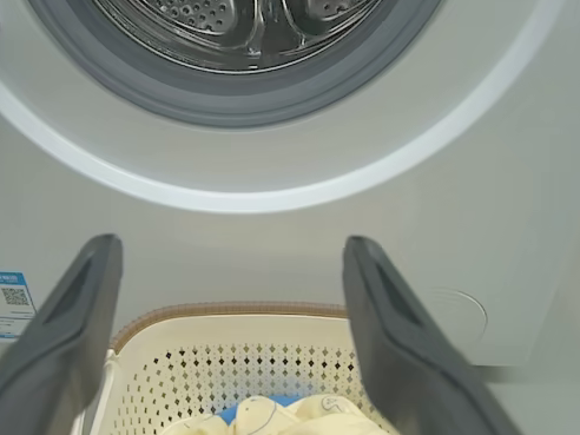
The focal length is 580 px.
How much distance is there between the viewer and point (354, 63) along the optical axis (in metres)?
0.445

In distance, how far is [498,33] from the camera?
1.403 ft

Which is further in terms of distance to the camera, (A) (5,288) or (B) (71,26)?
(A) (5,288)

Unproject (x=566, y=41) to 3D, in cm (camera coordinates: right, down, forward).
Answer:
(19.2, -12.3, 41.5)

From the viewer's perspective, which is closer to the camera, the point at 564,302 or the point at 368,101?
the point at 368,101

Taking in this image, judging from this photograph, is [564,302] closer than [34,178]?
No

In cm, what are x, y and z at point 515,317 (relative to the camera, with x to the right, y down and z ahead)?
(21.5, 9.5, 59.3)

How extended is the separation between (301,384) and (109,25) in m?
0.379

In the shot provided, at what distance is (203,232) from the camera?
53.3 cm

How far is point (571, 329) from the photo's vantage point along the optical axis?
722 mm

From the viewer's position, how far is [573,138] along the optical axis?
1.527 feet

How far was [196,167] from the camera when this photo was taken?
512mm

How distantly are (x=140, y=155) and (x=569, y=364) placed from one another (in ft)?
1.694

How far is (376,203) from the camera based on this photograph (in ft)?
1.661

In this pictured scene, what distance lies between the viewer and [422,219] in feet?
1.697

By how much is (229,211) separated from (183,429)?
0.226 metres

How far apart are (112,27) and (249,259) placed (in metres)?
0.243

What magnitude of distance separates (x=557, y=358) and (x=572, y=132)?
12.80 inches

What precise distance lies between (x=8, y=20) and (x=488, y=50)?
36.8 cm

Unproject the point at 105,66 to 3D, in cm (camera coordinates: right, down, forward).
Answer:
(-15.0, -12.2, 45.1)

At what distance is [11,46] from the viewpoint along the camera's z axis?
43.8 centimetres
